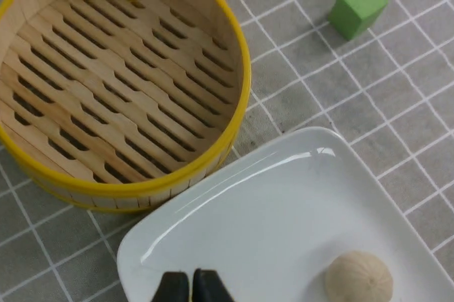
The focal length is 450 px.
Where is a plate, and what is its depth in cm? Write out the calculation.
Position in the image: (295, 206)
Edges: (121, 244), (424, 244)
Span in pixels = 424 - 121 = 303 px
Real span ≈ 27.5 cm
Depth = focal length × real span / span in pixels = 450 × 27.5 / 303 = 40.8 cm
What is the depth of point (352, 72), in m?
0.479
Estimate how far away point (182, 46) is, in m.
0.425
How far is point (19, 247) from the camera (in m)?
0.394
